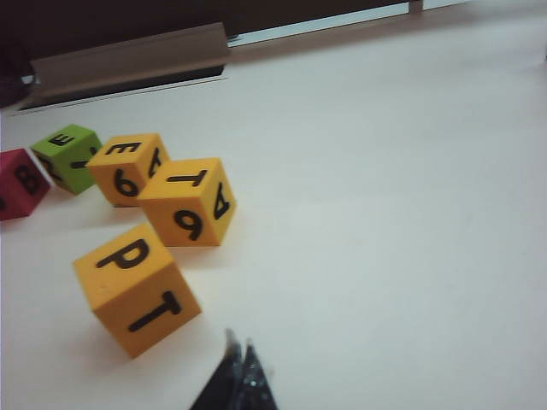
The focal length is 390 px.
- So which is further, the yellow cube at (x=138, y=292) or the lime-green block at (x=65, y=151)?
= lime-green block
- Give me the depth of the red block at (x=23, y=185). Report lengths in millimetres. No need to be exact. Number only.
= 394
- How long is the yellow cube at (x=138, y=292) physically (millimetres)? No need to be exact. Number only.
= 69
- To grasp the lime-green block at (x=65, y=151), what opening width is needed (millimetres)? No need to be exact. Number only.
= 62
